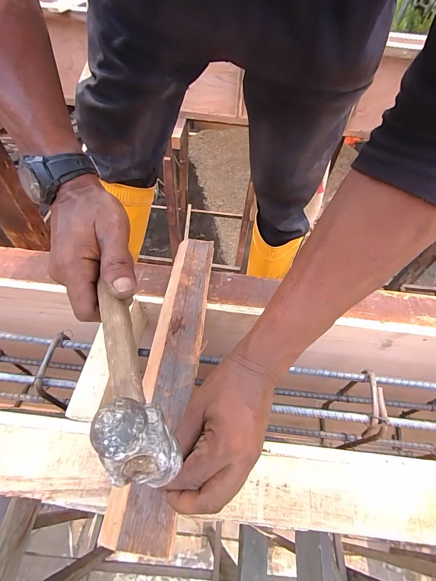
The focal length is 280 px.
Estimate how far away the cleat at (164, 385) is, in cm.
33.3
